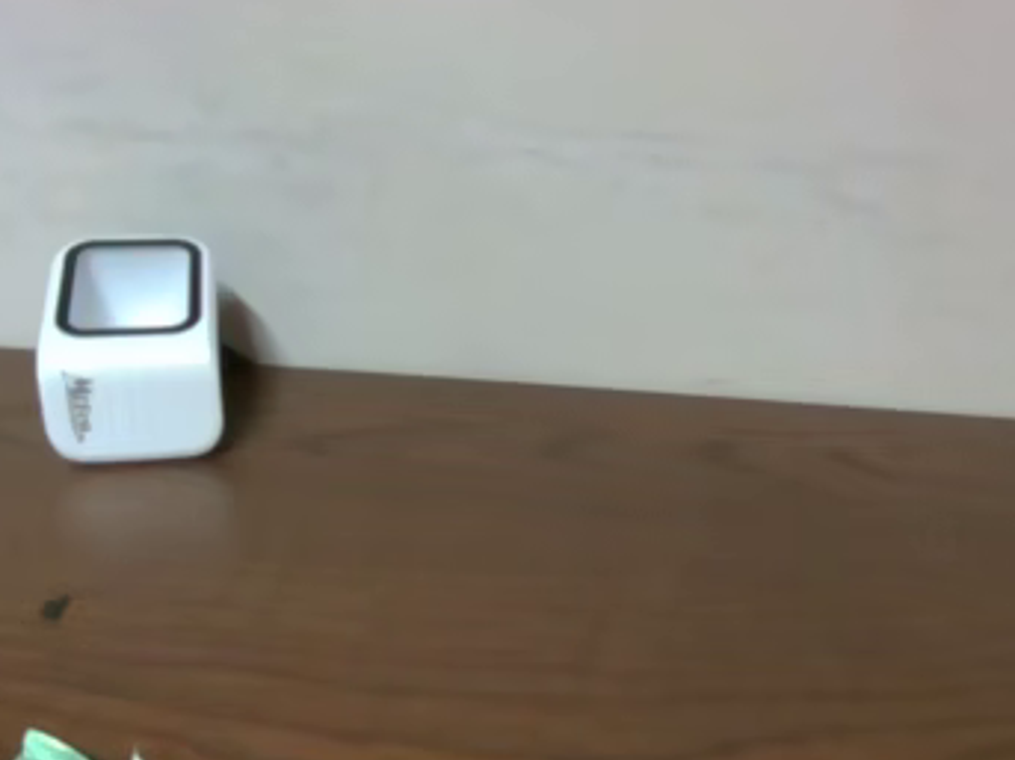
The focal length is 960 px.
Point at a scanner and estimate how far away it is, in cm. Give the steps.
Location: (134, 347)
Edges: (36, 354), (219, 348)
Apparent span = sqrt((219 - 36)**2 + (354 - 348)**2) = 183 px
Real span ~ 8.8 cm
Distance = focal length * real span / apparent span = 960 * 8.8 / 183 = 46.2 cm
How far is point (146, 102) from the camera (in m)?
0.549
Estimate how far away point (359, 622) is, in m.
0.396
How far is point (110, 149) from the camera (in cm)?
56.4
